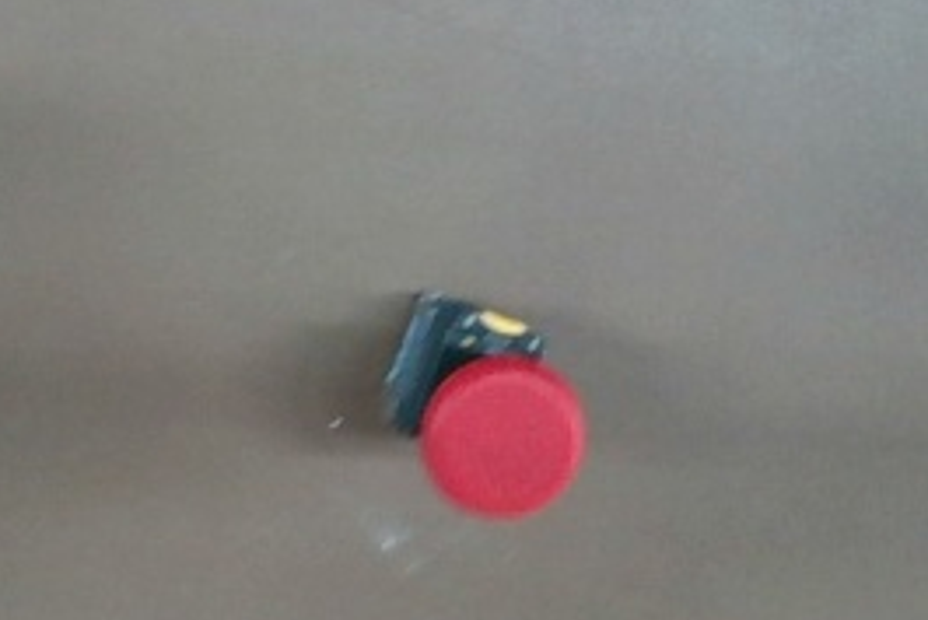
How wide should I open the fingers to get around the red button near 502,425? Answer in centimetres.
3.8cm

